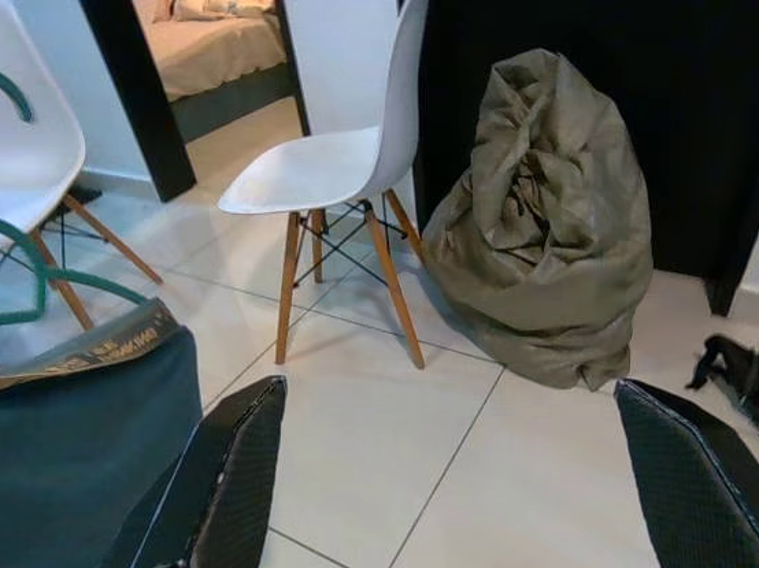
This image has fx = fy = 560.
The width across the grey garment seen at <539, 238> works out to 435 mm.
The estimated distance from the hook seen at <21, 106> to the grey garment seen at <539, 238> is 1187 mm.
Of the grey garment seen at <539, 238> and the hook seen at <21, 106>, the one in front from the camera's view is the grey garment.
